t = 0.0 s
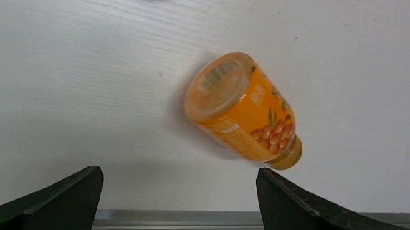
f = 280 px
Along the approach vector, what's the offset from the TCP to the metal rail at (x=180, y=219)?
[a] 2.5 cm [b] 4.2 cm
b
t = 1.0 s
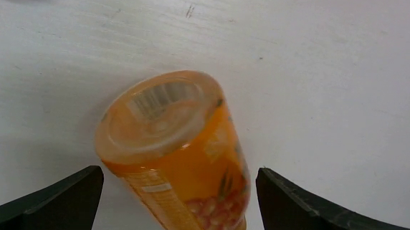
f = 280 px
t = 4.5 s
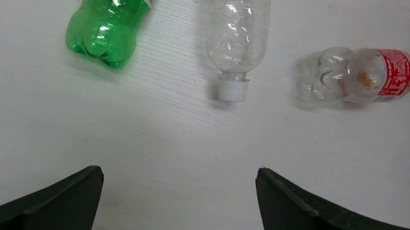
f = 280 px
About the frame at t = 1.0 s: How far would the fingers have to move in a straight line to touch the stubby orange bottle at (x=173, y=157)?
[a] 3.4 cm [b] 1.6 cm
a
